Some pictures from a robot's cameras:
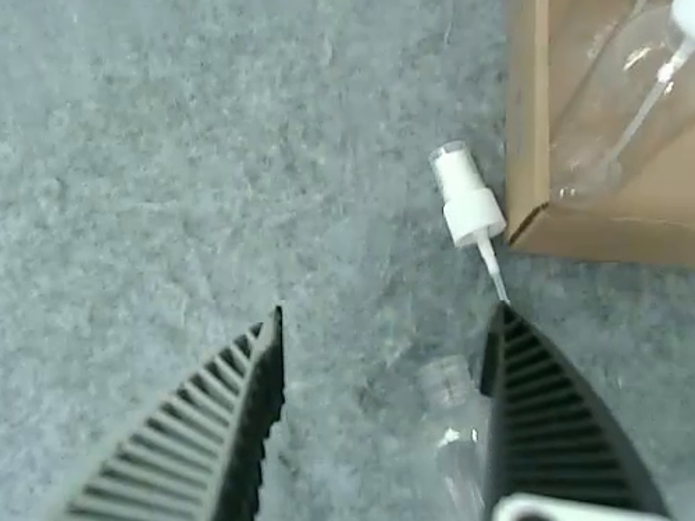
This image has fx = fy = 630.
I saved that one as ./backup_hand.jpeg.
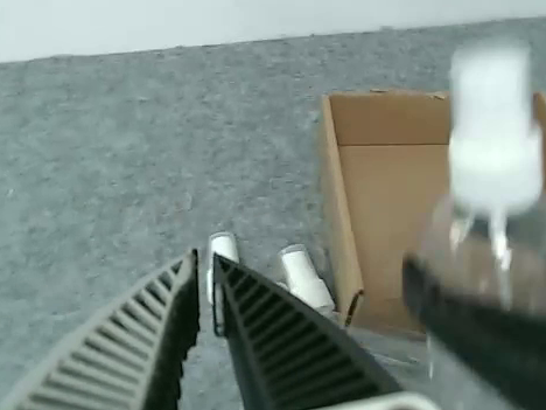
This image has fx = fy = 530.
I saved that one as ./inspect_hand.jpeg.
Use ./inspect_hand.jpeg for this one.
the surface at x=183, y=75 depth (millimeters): 507
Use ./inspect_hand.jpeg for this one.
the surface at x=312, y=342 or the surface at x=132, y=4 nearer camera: surface at x=312, y=342
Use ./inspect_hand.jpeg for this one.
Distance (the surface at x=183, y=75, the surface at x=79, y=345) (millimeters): 443
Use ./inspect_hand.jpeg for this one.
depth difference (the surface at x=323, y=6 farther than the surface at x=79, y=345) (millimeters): 472
